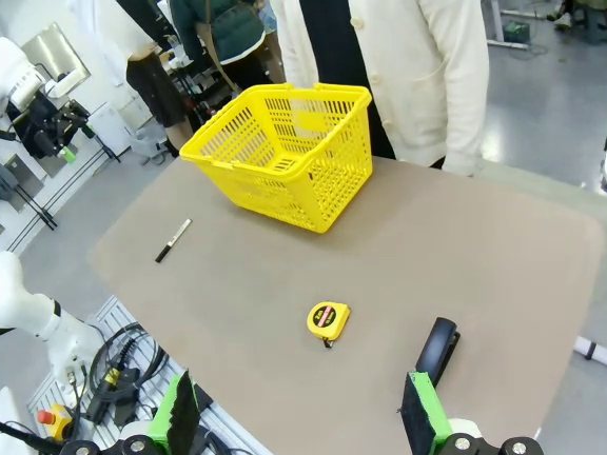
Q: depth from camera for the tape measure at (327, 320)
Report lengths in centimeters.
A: About 58.1 centimeters.
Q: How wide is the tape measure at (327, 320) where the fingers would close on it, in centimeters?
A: 6.1 centimeters, roughly.
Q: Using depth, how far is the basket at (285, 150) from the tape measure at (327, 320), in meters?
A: Straight line: 0.494 meters.
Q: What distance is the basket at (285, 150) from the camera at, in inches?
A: About 35.7 inches.
